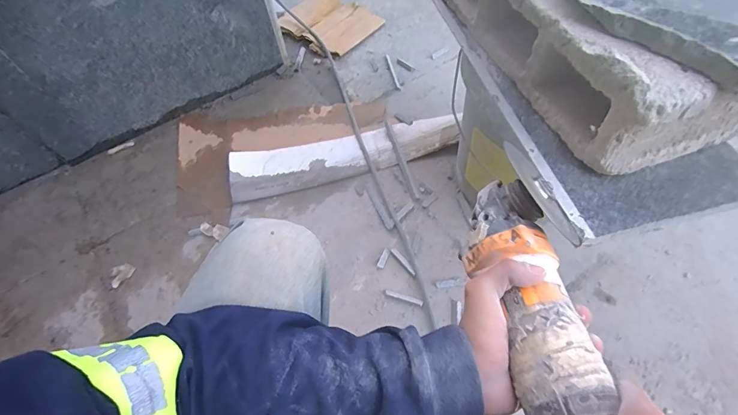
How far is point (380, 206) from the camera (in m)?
0.76
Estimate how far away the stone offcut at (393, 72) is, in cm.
99.0
